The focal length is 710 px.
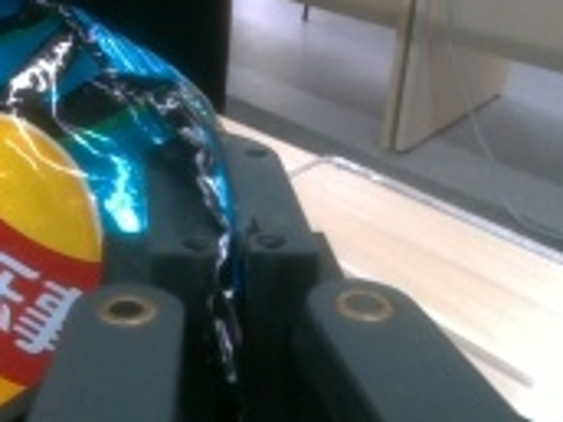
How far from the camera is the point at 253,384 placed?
0.09 metres

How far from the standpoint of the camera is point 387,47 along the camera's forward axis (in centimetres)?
246.6

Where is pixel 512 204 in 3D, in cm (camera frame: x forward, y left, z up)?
(172.9, -50.2, 2.0)

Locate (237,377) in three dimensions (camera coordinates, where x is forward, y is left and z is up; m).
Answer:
(0.085, 0.006, -0.019)

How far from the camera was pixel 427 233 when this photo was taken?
0.54 m

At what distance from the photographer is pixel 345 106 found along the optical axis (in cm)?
210.5

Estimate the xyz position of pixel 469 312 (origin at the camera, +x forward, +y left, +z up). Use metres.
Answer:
(0.472, -0.111, -0.060)

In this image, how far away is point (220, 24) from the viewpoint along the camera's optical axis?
145.5 centimetres

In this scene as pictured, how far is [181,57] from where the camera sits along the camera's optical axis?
5.110ft

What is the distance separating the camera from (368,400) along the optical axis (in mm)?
63

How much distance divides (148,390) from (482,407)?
27 millimetres

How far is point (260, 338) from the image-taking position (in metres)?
0.08

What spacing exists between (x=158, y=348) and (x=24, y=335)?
4.4cm

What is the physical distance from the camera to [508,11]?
5.166ft
